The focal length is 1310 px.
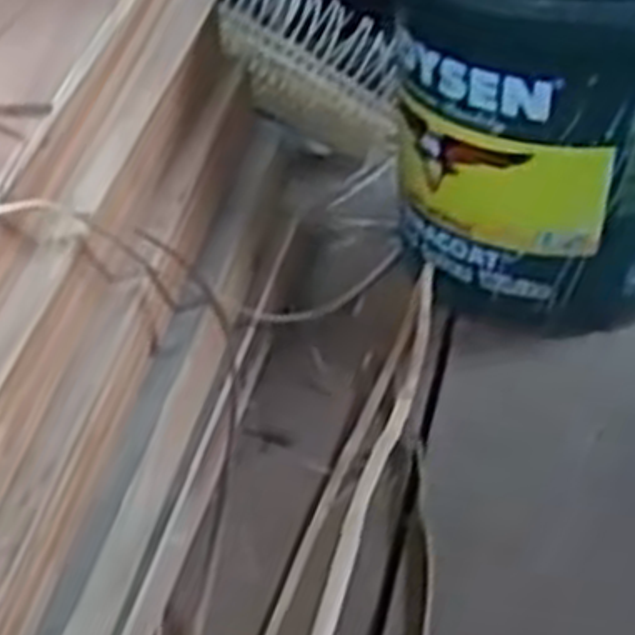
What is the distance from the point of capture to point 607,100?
1045mm

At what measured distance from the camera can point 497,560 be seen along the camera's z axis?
961 mm

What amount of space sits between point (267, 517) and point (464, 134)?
14.30 inches

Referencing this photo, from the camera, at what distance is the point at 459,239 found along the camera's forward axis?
1.15 m

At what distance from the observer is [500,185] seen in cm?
111.3

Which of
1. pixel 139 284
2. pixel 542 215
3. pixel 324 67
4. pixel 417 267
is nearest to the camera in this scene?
pixel 139 284

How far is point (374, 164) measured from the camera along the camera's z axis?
1.45m

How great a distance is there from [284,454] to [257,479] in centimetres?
3.8

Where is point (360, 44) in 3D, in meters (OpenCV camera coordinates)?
(0.044, -0.285, 1.386)

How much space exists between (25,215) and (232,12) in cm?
61.7

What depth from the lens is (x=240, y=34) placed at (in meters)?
1.29

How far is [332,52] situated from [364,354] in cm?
40.7

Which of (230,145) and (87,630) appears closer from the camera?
(87,630)

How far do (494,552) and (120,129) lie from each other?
406mm

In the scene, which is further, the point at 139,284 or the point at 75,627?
the point at 139,284

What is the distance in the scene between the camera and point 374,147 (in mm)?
1457

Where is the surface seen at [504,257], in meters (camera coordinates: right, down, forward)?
(0.159, -0.051, 1.139)

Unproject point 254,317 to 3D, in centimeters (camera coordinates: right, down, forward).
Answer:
(-5.1, 0.0, 104.6)

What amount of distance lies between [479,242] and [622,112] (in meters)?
0.17

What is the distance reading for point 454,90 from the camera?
1.10 meters

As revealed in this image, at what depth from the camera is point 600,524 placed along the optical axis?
96.7 cm

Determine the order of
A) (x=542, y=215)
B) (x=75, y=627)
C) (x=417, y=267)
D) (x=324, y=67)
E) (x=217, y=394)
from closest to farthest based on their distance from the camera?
(x=75, y=627)
(x=217, y=394)
(x=542, y=215)
(x=417, y=267)
(x=324, y=67)

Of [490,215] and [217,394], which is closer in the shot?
[217,394]
